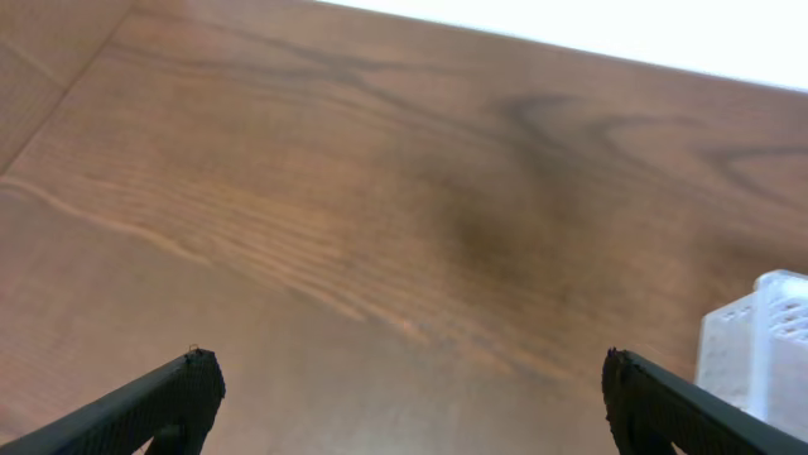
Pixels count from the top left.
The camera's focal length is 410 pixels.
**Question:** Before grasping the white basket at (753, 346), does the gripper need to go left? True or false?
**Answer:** false

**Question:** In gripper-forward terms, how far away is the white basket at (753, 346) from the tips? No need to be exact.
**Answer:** 12 centimeters

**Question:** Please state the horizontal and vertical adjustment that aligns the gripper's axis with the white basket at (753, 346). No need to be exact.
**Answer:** right by 21 centimeters, down by 10 centimeters

